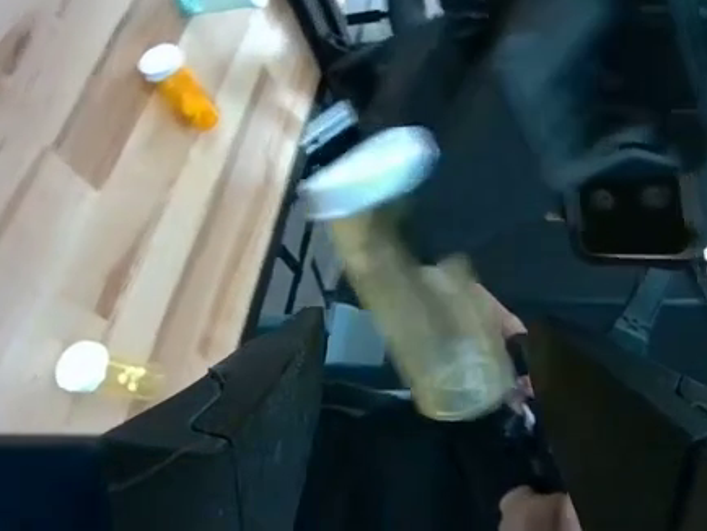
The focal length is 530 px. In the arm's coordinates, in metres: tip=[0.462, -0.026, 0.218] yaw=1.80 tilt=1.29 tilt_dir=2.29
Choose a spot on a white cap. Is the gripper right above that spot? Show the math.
White cap: at (382, 170)
Going straight down, the gripper lands at: (392, 333)
Error right in the picture: about -0.013 m
Error up in the picture: about 0.032 m
Picture right, in the arm's axes = (cos(yaw), sin(yaw)) = (cos(1.80), sin(1.80)) = (-0.227, 0.974)
Picture up, in the arm's axes = (-sin(yaw), cos(yaw)) = (-0.974, -0.227)
Move = error right * picture right + error up * picture up = -0.013 * (-0.227, 0.974) + 0.032 * (-0.974, -0.227) = (-0.028, -0.020) m
New position = tip + move = (0.462, -0.026) + (-0.028, -0.020) = (0.434, -0.046) m
Length of the move = sqrt((-0.028)^2 + (-0.020)^2) = 0.034 m
Lined up (within 0.02 m)? 0.034 >= 0.02, so no
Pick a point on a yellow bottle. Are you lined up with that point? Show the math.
Yellow bottle: at (165, 72)
Going straight down, the gripper lands at: (392, 333)
Error right in the picture: about 0.154 m (as if seen from straight overhead; perspective puts the point's pixel left of the landing spot)
Error up in the picture: about 0.155 m
Picture right, in the arm's axes = (cos(yaw), sin(yaw)) = (cos(1.80), sin(1.80)) = (-0.227, 0.974)
Picture up, in the arm's axes = (-sin(yaw), cos(yaw)) = (-0.974, -0.227)
Move = error right * picture right + error up * picture up = 0.154 * (-0.227, 0.974) + 0.155 * (-0.974, -0.227) = (-0.186, 0.115) m
New position = tip + move = (0.462, -0.026) + (-0.186, 0.115) = (0.276, 0.089) m
Length of the move = sqrt((-0.186)^2 + 0.115^2) = 0.219 m
Lined up (within 0.02 m)? 0.219 >= 0.02, so no
